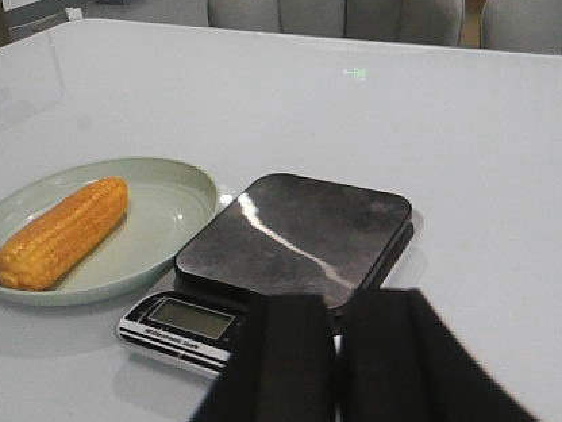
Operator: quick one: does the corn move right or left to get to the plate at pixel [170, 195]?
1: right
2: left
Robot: 1
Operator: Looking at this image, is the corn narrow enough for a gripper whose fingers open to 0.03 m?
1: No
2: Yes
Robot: 1
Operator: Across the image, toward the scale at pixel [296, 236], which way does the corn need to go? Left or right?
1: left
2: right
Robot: 2
